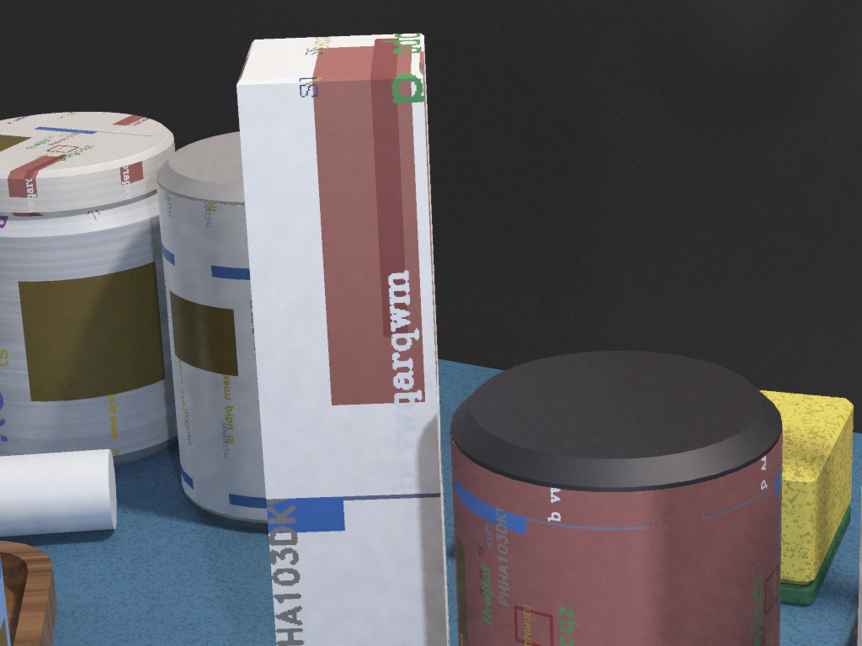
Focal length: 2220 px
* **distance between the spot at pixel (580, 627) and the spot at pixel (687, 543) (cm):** 2.6
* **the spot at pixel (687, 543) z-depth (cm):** 41.9
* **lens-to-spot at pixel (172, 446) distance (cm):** 74.7
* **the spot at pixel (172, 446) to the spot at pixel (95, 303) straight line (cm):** 6.5
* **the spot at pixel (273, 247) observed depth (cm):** 47.9
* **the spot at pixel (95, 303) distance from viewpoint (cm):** 70.7
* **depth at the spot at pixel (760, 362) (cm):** 89.9
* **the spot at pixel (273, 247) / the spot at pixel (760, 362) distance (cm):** 45.3
